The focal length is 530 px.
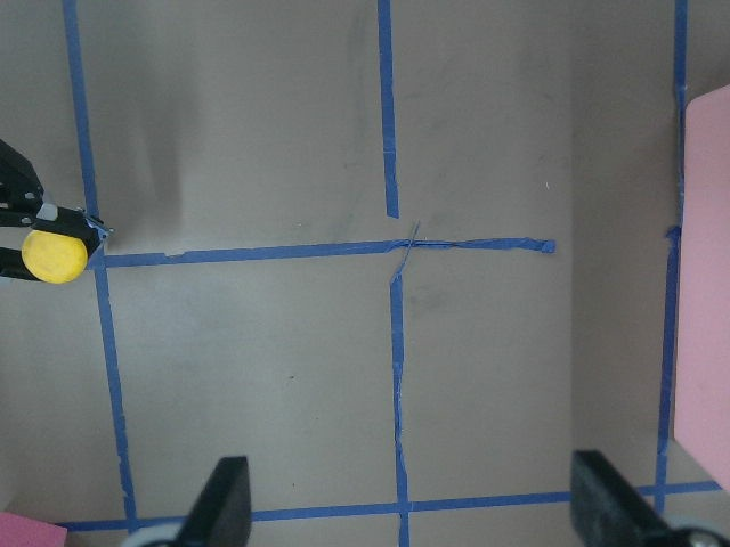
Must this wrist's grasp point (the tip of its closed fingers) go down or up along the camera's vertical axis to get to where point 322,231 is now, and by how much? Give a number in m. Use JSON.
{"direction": "up", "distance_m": 0.094}

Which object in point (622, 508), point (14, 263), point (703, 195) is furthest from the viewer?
point (703, 195)

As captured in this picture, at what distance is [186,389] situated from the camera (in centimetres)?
45.4

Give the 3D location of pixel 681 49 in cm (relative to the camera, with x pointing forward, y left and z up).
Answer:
(41.8, -25.0, 18.0)

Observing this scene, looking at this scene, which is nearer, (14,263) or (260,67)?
(14,263)

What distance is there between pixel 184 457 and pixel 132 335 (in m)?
0.12

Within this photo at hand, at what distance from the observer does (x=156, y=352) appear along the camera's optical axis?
17.65 inches

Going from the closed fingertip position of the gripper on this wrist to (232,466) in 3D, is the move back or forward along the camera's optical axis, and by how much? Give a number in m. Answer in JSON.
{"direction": "back", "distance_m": 0.020}

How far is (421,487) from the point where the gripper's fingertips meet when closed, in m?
0.34

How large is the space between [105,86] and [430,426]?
1.268 ft

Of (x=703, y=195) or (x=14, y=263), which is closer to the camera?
(x=14, y=263)

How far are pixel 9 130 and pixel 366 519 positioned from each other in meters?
0.44

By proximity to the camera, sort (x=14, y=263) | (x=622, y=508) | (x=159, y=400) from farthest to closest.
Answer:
(x=159, y=400)
(x=14, y=263)
(x=622, y=508)

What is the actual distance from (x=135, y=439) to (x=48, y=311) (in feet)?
0.43

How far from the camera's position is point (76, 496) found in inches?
18.44

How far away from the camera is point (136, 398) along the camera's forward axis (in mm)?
455

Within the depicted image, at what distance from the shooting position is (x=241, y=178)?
0.43 metres

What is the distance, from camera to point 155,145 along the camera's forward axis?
0.42m

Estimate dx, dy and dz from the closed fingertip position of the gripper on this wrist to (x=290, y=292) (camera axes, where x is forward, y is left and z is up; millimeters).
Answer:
(282, 76, 44)

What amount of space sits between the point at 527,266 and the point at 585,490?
32.5 cm

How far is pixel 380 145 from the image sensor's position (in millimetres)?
425

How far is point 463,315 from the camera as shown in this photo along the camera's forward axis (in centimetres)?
45.0

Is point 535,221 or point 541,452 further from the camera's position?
point 541,452

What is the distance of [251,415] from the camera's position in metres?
0.46

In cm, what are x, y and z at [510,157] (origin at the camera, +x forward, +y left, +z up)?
(42.9, -11.7, 9.5)

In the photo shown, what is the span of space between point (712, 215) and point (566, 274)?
113 millimetres

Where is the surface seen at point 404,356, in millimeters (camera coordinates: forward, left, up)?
(455, -32, -69)
